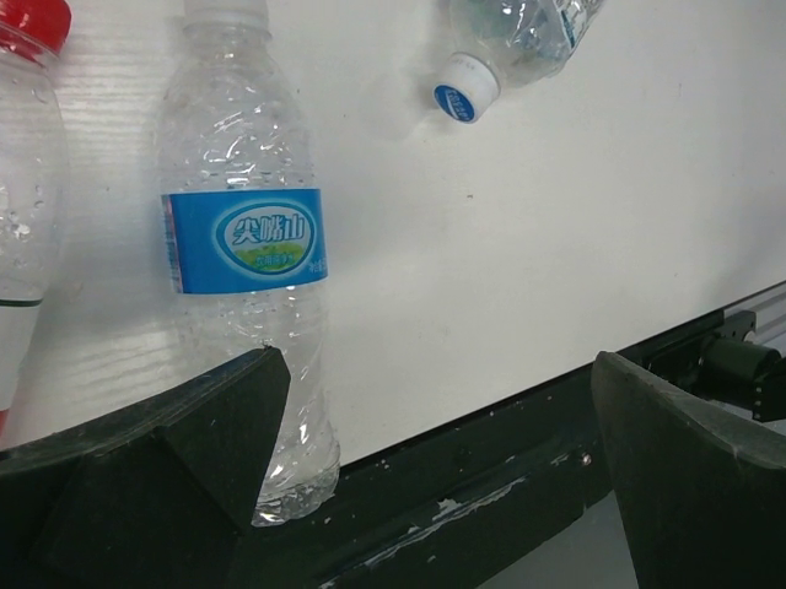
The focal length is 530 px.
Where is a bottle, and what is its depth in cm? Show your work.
Location: (235, 166)
Edge pixels: (174, 269), (325, 250)
Span in the image = √((325 - 174)² + (269 - 250)²) = 152 px
Actual span ≈ 5.8 cm
Distance from the camera = focal length · actual span / span in the image = 530 · 5.8 / 152 = 20.2 cm
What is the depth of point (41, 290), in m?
0.184
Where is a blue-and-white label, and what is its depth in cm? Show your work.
Location: (246, 233)
Edge pixels: (169, 246), (322, 235)
Span in the image = √((322 - 169)² + (246 - 235)²) = 153 px
Actual span ≈ 5.8 cm
Distance from the camera = focal length · actual span / span in the image = 530 · 5.8 / 153 = 20.1 cm
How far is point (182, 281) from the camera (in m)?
0.206
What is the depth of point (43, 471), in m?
0.065
